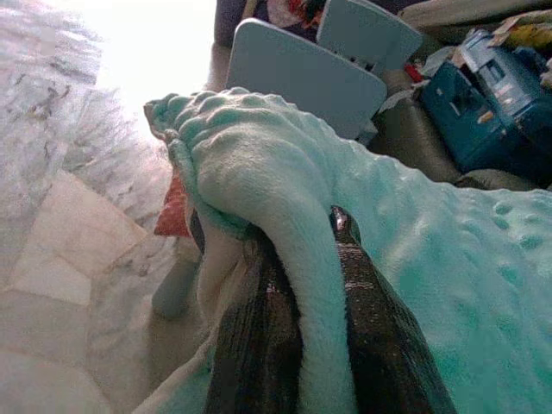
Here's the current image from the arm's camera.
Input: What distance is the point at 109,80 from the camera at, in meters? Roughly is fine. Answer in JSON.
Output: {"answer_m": 1.50}
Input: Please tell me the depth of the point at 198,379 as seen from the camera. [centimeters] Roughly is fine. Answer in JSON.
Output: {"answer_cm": 9}
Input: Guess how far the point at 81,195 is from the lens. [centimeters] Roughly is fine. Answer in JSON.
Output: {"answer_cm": 106}
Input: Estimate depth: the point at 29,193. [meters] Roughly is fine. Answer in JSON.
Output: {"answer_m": 1.00}
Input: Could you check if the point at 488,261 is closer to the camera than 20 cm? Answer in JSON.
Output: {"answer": true}
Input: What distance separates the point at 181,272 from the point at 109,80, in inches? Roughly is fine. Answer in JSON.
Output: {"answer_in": 44}
